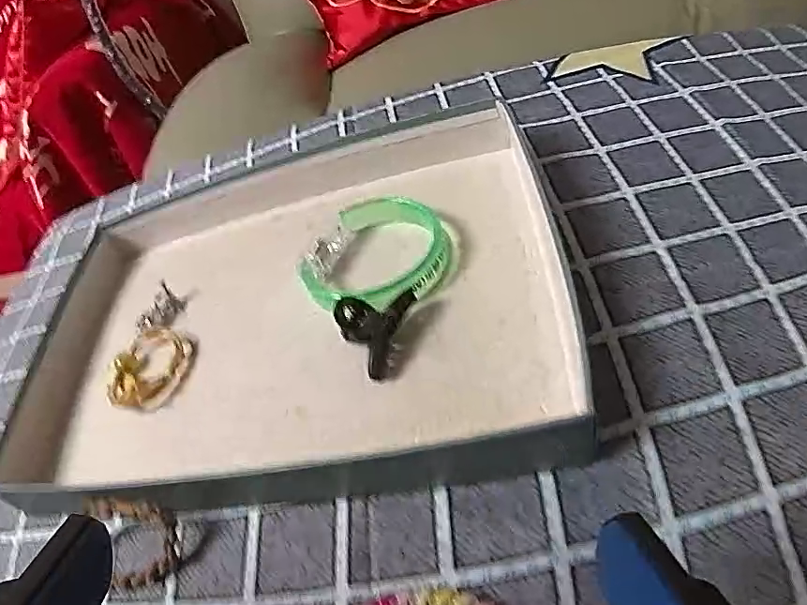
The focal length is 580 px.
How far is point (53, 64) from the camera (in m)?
0.812
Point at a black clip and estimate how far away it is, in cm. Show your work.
Position in the image: (369, 327)
Edge pixels: (333, 313), (394, 335)
Apparent size = √((394 - 333)² + (335 - 313)²) = 65 px
Physical size ≈ 2.8 cm
Distance from the camera = focal length × physical size / apparent size = 580 × 2.8 / 65 = 25.0 cm
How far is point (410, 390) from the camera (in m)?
0.240
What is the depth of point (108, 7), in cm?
107.1
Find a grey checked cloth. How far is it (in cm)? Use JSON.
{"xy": [744, 302], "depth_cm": 20.4}
